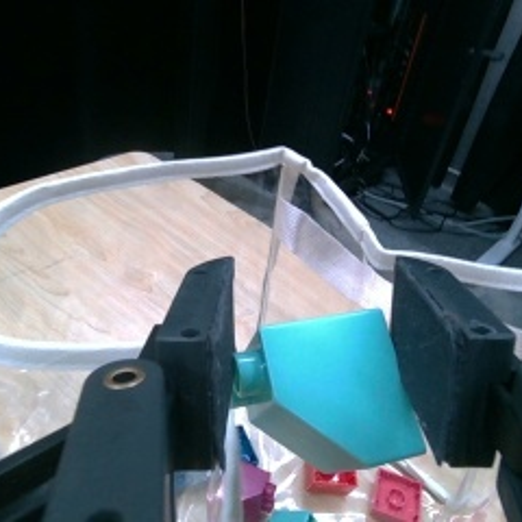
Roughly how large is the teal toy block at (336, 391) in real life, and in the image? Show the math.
Physical size ≈ 3.4 cm
Edges: (248, 416), (399, 375)
Size in pixels = √((399 − 248)² + (416 − 375)²) = 156 px
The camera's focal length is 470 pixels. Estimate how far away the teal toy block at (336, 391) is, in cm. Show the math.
Depth = focal length × physical size / size in pixels = 470 × 3.4 / 156 = 10.2 cm
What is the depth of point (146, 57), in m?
1.513
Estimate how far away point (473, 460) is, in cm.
7.8
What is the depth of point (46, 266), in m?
0.462
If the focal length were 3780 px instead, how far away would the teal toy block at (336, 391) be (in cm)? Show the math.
Depth = focal length × physical size / size in pixels = 3780 × 3.4 / 156 = 82.4 cm
